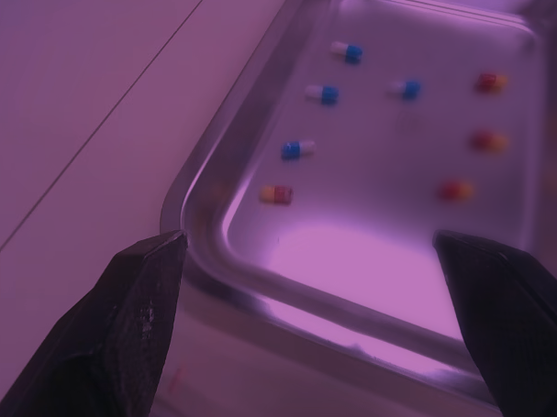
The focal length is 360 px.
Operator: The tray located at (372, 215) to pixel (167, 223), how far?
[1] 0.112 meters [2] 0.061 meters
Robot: [1] 0.112 meters
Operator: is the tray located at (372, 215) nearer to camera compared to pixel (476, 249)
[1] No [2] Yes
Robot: [1] No
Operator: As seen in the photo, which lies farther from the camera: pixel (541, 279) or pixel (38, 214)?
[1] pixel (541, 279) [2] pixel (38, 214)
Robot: [2] pixel (38, 214)
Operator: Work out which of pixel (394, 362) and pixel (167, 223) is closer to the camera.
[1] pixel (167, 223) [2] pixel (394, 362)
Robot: [2] pixel (394, 362)
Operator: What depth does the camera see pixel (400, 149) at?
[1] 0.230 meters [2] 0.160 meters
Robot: [1] 0.230 meters
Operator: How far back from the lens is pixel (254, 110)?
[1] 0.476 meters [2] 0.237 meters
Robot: [2] 0.237 meters
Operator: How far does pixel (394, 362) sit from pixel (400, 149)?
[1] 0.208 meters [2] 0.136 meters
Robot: [2] 0.136 meters
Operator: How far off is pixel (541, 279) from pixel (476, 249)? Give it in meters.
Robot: 0.016 meters.
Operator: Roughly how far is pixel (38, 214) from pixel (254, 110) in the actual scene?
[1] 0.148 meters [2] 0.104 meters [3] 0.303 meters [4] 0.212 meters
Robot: [1] 0.148 meters
